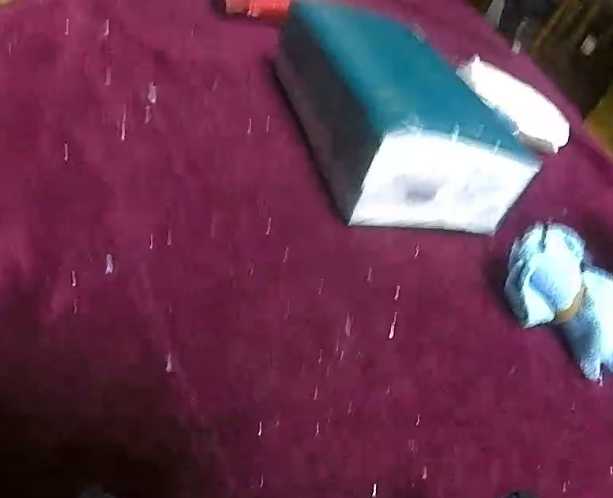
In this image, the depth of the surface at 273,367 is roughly 14.8 centimeters.
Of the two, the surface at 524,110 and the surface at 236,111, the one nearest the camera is the surface at 236,111.
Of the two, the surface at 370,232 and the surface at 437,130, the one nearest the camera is the surface at 437,130.
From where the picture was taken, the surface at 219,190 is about 19.8 centimeters away.
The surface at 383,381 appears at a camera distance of 15.8 centimeters.
